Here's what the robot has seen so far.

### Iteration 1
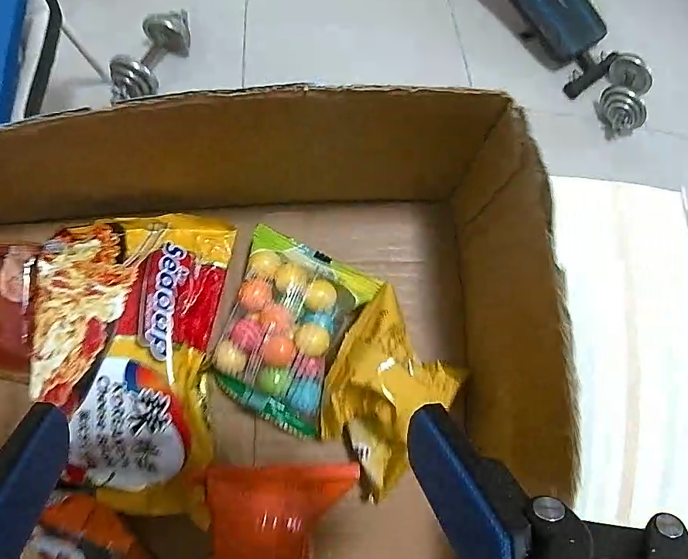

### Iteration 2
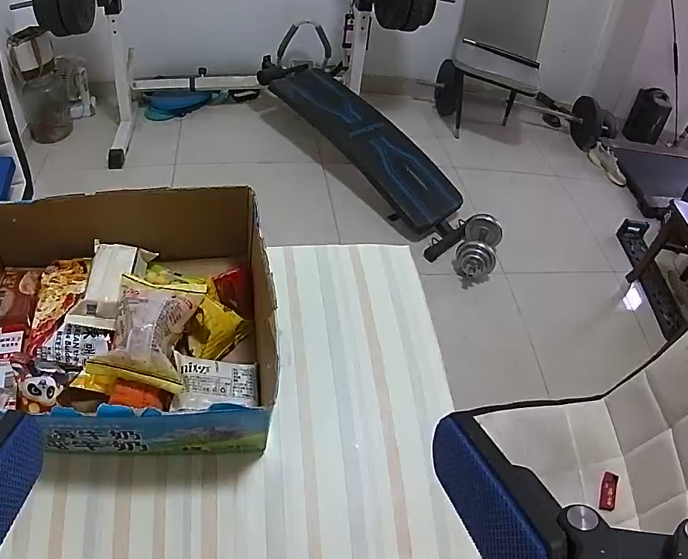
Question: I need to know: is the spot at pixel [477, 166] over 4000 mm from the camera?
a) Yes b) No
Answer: b

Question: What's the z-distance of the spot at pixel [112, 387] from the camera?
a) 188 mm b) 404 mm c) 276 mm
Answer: b

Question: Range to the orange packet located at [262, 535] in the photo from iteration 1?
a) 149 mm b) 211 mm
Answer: b

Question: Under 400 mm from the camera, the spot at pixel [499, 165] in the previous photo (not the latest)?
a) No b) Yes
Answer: b

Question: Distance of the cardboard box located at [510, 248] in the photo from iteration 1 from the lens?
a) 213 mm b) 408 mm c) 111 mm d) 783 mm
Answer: a

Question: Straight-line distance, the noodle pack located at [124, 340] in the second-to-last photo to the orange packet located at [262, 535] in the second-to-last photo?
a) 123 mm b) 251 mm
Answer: a

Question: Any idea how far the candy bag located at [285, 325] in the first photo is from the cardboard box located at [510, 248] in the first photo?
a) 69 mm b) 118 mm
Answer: b

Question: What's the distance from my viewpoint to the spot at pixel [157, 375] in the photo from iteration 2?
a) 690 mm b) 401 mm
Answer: b

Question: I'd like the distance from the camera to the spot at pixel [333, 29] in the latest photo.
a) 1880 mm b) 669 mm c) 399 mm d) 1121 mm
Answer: a

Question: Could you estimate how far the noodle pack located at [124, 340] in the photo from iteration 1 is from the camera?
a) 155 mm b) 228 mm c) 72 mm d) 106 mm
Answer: b

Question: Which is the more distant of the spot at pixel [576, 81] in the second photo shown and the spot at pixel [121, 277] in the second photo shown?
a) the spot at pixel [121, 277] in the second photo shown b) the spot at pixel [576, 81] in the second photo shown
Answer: b

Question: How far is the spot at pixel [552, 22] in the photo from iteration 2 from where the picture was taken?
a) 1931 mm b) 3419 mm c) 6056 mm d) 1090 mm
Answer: a

